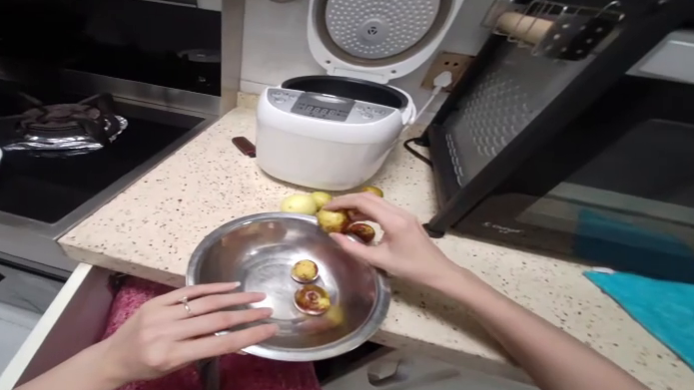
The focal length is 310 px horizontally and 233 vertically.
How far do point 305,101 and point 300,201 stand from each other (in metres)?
0.180

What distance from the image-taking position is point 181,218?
1.304 ft

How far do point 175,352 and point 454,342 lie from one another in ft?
0.928

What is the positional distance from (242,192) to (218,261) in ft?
0.657

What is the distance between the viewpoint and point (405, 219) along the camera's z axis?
1.031 feet

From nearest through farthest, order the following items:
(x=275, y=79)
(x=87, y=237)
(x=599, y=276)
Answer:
(x=87, y=237)
(x=599, y=276)
(x=275, y=79)

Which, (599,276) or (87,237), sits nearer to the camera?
(87,237)

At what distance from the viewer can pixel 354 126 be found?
0.416 metres

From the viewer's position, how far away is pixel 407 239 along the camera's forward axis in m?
0.314

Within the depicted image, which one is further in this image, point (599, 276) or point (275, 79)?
point (275, 79)

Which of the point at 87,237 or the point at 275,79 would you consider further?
the point at 275,79

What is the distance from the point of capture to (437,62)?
680 mm

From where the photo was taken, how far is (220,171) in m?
0.511

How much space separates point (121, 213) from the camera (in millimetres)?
374

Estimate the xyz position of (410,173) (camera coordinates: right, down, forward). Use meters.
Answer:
(0.117, -0.055, 0.657)

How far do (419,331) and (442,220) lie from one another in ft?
0.672

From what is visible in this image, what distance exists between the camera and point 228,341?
22.8 centimetres

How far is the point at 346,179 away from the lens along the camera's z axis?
1.670 ft

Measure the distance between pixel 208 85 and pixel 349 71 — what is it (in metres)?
0.475

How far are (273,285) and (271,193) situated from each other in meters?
0.204

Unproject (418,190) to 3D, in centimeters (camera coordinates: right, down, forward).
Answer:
(12.2, -1.0, 61.1)

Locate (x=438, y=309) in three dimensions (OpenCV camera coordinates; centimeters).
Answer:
(10.1, 17.4, 39.4)

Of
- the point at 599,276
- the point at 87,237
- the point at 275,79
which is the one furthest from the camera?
the point at 275,79
